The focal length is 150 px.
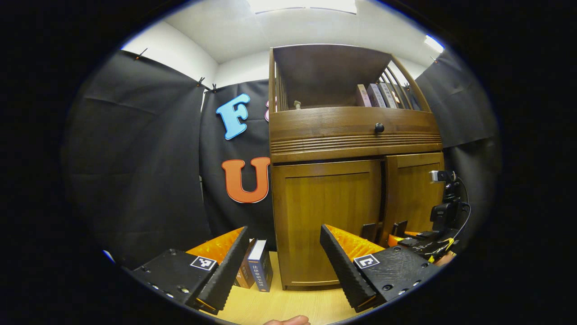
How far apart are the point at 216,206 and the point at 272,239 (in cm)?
42.4

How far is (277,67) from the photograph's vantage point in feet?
1.671

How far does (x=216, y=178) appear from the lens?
0.792 metres

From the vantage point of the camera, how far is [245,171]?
0.804 metres

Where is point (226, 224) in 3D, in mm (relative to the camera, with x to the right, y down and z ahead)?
(-399, 437, 795)

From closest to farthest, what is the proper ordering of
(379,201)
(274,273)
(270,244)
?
1. (379,201)
2. (274,273)
3. (270,244)

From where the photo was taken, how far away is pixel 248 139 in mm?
811

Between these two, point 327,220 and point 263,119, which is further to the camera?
point 263,119

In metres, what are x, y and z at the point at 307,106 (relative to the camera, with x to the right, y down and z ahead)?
(0.110, -0.366, 0.739)

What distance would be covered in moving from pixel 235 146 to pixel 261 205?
0.417 metres

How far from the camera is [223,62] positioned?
1278 mm

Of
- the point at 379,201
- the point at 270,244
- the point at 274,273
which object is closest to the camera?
the point at 379,201

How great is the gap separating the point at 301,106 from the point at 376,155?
56.9 centimetres

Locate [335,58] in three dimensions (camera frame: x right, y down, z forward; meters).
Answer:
(0.221, -0.554, 0.469)

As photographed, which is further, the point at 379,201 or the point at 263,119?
the point at 263,119

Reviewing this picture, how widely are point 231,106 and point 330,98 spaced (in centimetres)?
62.2

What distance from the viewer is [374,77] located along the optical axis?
0.555m

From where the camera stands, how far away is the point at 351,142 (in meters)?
0.314

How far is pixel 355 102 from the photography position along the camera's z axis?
2.247 feet

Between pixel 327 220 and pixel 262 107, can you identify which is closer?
pixel 327 220

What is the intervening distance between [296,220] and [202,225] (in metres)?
0.662

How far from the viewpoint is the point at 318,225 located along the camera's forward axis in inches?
13.09

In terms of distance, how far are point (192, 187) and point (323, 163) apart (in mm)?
709
